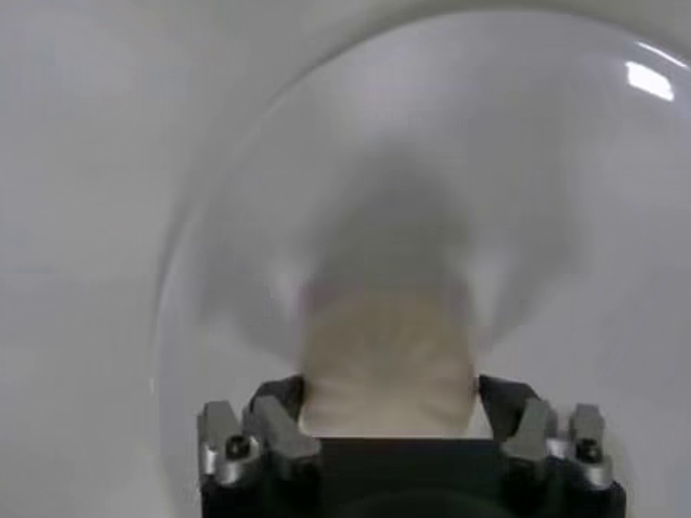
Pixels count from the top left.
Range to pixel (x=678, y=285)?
0.244 metres
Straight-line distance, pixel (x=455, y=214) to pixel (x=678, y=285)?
0.114 metres
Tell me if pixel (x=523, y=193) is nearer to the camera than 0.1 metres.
Nope
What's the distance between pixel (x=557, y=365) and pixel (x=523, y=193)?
0.082 metres
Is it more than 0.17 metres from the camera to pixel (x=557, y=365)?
Yep
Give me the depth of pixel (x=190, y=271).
0.222 metres
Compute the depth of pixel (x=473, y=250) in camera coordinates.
0.242 metres
